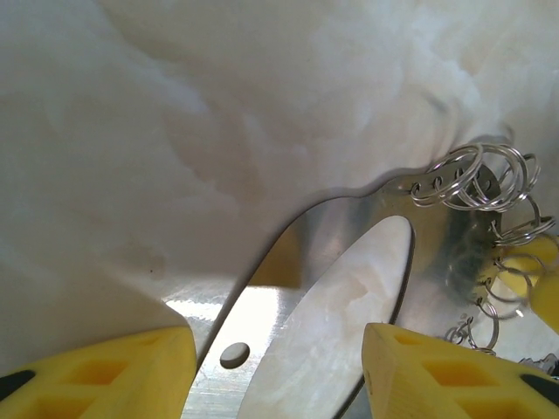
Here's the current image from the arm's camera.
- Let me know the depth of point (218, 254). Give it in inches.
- 3.4 inches
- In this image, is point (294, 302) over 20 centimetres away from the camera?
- Nope
